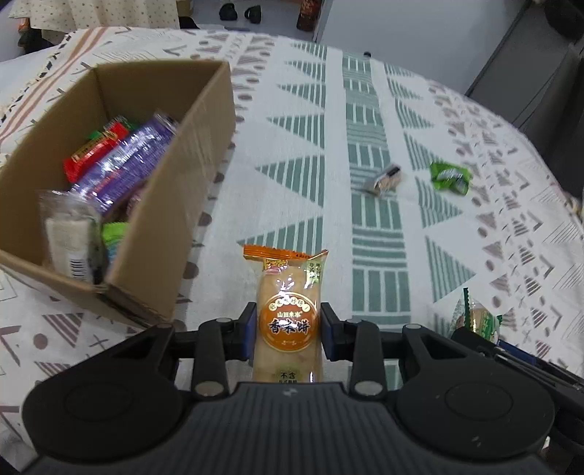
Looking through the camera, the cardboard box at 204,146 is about 0.17 meters away.
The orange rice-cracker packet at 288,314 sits 0.13 meters from the camera.
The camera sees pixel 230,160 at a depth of 0.26 meters.
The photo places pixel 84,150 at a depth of 0.18 meters.
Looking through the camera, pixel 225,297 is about 0.20 meters away.
